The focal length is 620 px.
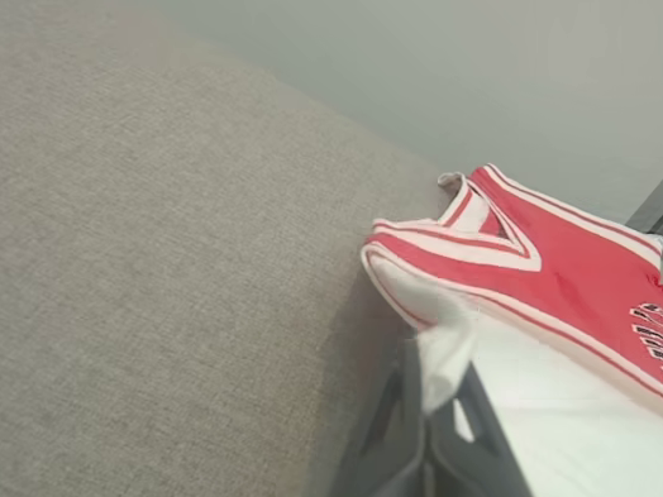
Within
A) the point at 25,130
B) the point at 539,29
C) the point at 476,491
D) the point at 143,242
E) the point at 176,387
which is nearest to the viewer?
the point at 476,491

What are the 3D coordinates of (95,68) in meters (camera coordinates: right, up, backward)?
(-0.116, 0.089, -0.335)

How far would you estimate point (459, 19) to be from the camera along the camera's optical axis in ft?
2.112

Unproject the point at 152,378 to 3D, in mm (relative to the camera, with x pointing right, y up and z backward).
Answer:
(-53, -40, -198)

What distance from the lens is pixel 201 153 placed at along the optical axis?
30.6 cm

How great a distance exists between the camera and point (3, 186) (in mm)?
240

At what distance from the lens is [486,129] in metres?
0.691

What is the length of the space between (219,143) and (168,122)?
0.98 inches

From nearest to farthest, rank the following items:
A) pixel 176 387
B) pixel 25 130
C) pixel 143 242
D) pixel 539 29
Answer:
pixel 176 387 → pixel 143 242 → pixel 25 130 → pixel 539 29

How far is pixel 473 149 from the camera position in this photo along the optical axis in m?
0.707

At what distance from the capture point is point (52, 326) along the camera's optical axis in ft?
0.659

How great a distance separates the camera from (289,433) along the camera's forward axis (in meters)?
0.200

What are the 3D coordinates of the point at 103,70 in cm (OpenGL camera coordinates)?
(-11.2, 8.9, -33.6)

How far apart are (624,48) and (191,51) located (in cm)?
44.0

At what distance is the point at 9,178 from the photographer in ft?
0.803

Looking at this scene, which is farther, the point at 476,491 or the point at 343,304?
the point at 343,304

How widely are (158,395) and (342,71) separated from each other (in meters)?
0.569

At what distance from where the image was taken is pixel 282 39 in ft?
2.330

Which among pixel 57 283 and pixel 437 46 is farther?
pixel 437 46

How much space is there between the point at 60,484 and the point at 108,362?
0.040m

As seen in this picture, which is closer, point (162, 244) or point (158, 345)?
point (158, 345)

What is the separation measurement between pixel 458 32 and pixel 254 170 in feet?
1.381

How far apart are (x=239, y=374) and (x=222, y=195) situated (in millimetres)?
99
